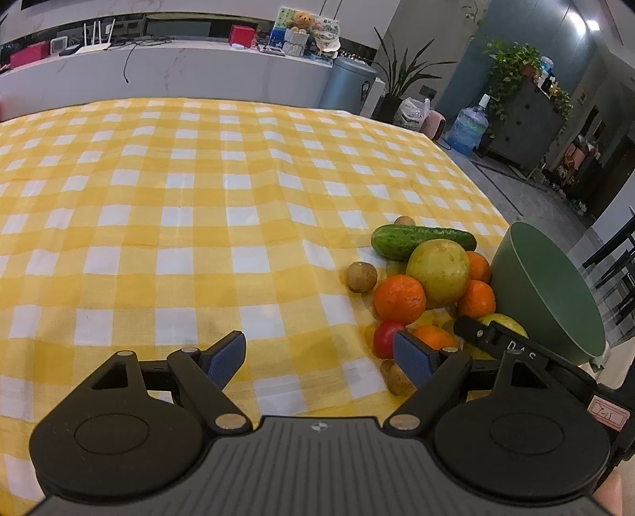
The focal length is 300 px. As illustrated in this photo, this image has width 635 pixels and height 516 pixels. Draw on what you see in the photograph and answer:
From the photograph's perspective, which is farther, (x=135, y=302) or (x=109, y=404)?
(x=135, y=302)

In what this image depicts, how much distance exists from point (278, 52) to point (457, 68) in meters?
1.525

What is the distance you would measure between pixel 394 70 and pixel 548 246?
6.037 feet

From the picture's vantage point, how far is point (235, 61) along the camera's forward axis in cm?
123.1

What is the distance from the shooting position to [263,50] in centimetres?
127.5

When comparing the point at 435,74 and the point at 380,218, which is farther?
the point at 435,74

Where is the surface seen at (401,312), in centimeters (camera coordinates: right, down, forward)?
(6.3, 3.6, 22.3)

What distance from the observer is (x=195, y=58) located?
1137mm

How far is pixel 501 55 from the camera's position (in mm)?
1670

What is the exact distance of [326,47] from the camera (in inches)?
56.81

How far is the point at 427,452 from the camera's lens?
0.048 meters

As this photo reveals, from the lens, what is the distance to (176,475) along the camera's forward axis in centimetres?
3.9

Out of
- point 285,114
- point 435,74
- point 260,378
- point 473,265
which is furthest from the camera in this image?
point 435,74

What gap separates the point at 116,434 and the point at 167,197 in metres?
0.255

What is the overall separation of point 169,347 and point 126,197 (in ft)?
0.530

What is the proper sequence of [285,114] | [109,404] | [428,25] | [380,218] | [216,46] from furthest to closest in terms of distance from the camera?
1. [428,25]
2. [216,46]
3. [285,114]
4. [380,218]
5. [109,404]

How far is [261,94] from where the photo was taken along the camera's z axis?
1436 millimetres

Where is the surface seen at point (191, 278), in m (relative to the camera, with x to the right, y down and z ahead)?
(-0.096, 0.010, 0.209)

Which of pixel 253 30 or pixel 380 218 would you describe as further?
pixel 253 30

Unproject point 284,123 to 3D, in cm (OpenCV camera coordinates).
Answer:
(-5.7, -22.8, 43.6)

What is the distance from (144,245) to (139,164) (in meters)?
0.126

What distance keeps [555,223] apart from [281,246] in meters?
3.009

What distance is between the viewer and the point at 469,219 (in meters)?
0.427
